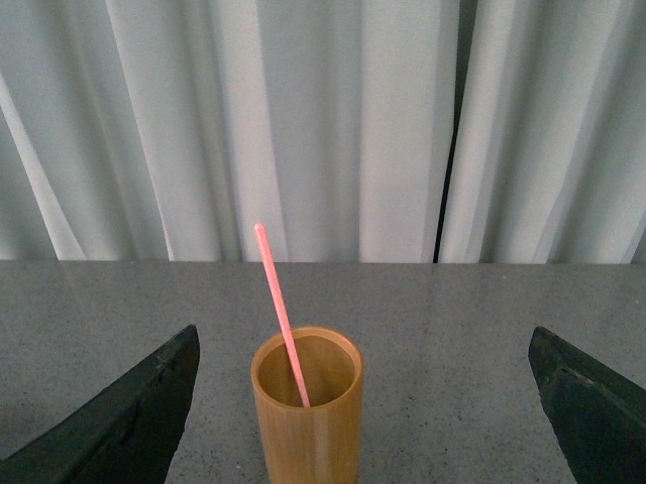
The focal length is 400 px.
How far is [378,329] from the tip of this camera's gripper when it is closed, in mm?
426

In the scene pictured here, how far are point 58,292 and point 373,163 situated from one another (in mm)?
502

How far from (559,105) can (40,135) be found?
2.324 feet

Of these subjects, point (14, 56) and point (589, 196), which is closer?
point (14, 56)

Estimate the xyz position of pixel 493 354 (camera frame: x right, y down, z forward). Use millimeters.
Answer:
(200, 127, 473)

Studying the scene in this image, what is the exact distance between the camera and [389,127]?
0.543 metres

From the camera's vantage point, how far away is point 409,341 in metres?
0.495

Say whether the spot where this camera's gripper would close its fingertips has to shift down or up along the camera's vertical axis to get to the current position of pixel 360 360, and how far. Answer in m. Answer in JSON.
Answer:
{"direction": "down", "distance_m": 0.057}

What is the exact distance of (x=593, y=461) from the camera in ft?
0.260

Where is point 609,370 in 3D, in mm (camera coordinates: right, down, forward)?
(58, 25, 81)

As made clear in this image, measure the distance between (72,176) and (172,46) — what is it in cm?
25.0

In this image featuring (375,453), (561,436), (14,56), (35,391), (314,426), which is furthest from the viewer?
(14,56)

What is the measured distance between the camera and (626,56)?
1.723ft

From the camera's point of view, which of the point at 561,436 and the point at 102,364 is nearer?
the point at 561,436

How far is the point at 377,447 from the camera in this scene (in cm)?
37.1

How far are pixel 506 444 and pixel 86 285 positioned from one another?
59.2cm

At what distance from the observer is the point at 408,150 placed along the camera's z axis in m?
0.556

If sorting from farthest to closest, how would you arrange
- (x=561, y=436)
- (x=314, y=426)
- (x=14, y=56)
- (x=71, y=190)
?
(x=71, y=190), (x=14, y=56), (x=314, y=426), (x=561, y=436)

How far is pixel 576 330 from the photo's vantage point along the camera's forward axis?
510 millimetres

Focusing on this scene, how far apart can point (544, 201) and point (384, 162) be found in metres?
0.254

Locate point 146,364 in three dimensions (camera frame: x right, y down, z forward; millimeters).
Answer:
(-36, 24, 82)

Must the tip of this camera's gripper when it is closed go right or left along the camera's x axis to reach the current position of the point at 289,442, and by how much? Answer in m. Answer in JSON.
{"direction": "left", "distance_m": 0.032}

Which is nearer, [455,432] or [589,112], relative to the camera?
[455,432]

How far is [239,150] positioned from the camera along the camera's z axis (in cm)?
57.2

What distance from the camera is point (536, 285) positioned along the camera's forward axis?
594 millimetres

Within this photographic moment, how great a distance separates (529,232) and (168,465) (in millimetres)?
657

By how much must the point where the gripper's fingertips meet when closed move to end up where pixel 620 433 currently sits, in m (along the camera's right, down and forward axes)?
(0.046, 0.011, -0.028)
